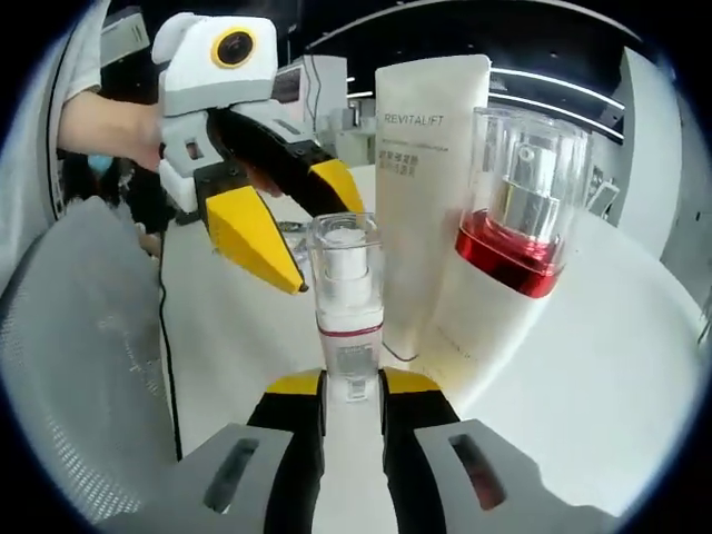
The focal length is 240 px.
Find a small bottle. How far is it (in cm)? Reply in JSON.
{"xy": [342, 239], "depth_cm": 7.9}
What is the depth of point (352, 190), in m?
0.112
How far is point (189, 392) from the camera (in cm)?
13.7
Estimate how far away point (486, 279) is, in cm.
6.3
